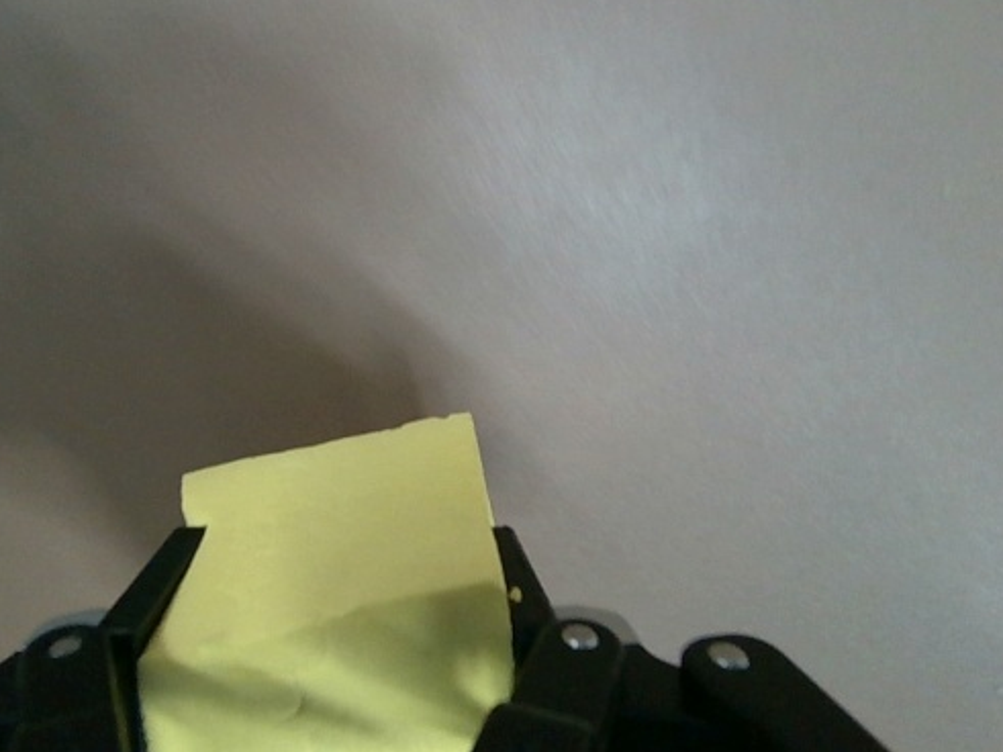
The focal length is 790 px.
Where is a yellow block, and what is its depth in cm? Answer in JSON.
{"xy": [336, 624], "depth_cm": 11.7}
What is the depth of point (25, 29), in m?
0.171
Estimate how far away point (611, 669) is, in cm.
10.6
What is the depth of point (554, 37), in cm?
17.6
